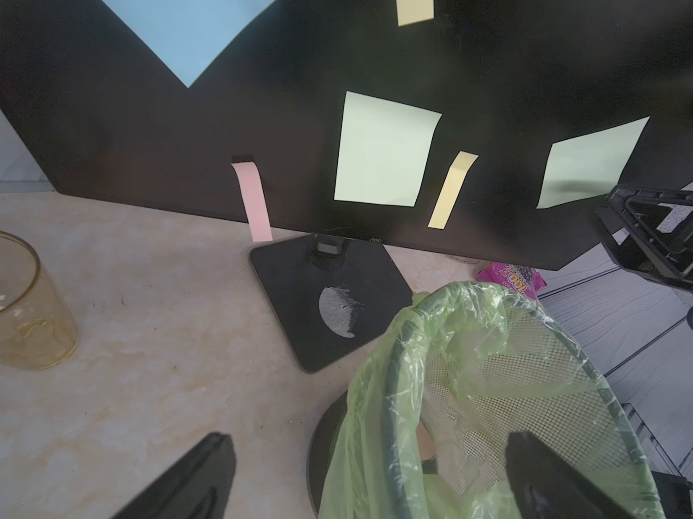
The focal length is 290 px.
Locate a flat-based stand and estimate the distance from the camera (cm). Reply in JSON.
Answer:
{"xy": [286, 288], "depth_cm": 44.9}

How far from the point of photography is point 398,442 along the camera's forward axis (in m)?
0.156

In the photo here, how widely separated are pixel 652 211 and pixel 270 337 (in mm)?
459

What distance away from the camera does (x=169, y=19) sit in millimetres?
170

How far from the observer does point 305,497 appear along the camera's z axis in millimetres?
338

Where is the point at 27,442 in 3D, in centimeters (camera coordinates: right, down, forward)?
(-30.5, 16.4, 28.5)

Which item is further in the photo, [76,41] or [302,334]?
[302,334]

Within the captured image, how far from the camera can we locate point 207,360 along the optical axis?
1.225 ft

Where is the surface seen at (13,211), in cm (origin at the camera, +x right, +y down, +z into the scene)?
(-41.7, -5.6, 38.4)

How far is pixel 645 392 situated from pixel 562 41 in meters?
0.802

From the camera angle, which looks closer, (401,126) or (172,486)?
(172,486)

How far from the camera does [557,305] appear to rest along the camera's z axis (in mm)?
739

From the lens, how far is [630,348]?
2.061 ft

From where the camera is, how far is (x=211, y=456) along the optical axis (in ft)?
0.261

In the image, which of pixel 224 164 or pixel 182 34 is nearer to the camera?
pixel 182 34

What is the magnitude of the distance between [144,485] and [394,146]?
1.289 feet

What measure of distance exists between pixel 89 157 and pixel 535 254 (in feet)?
1.609

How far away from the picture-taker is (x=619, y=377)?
65.4 cm
